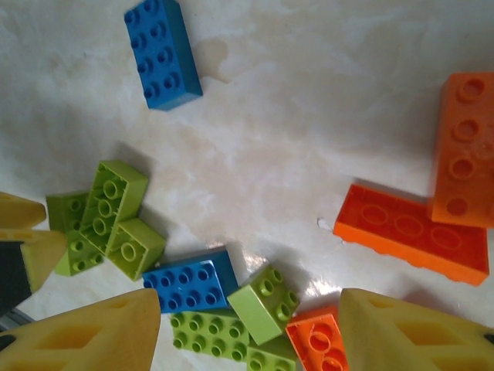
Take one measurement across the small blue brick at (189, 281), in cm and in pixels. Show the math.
Real size ≈ 3.4 cm
Edge pixels: (184, 260), (197, 310)
Apparent size = √((197 - 184)² + (310 - 260)²) = 52 px
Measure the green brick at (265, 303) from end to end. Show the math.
Real size ≈ 3.2 cm
Edge pixels: (250, 281), (284, 330)
Apparent size = √((284 - 250)² + (330 - 281)²) = 60 px
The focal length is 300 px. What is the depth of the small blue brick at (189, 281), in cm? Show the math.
Depth = focal length × real size / apparent size = 300 × 3.4 / 52 = 19.6 cm
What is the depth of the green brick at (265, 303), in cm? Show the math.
Depth = focal length × real size / apparent size = 300 × 3.2 / 60 = 16.0 cm
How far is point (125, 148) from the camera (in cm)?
23.3
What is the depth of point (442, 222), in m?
0.132
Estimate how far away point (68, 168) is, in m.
0.265
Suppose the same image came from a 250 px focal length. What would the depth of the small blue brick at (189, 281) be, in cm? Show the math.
Depth = focal length × real size / apparent size = 250 × 3.4 / 52 = 16.3 cm
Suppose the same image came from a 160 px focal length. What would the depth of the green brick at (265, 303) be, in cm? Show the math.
Depth = focal length × real size / apparent size = 160 × 3.2 / 60 = 8.5 cm
